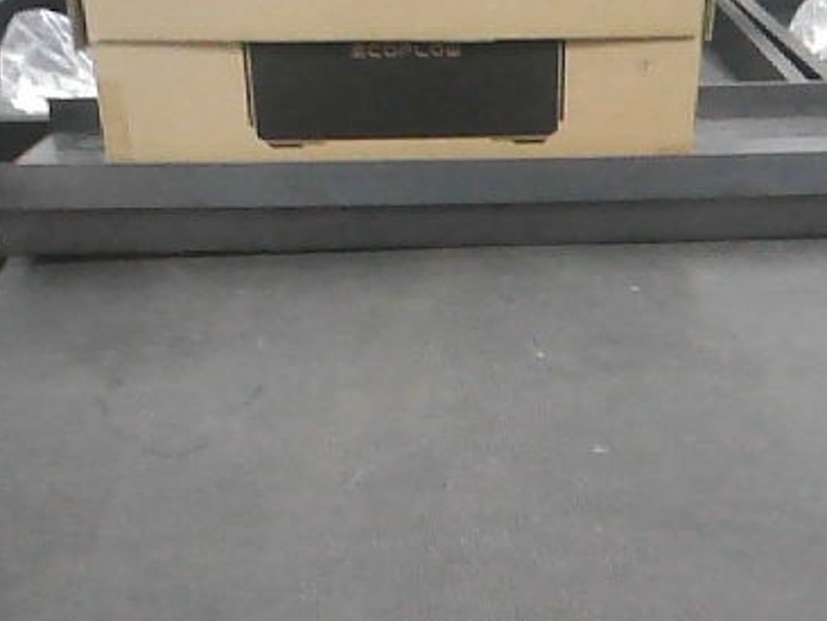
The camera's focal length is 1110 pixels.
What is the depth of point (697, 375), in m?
0.752
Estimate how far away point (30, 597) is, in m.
0.577
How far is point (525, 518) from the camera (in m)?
0.628
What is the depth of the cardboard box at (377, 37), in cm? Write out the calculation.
Real size: about 45.7 cm
Endpoints: (89, 37), (699, 37)
Apparent size = 699 - 89 = 610 px
Depth = focal length * real size / apparent size = 1110 * 45.7 / 610 = 83.2 cm
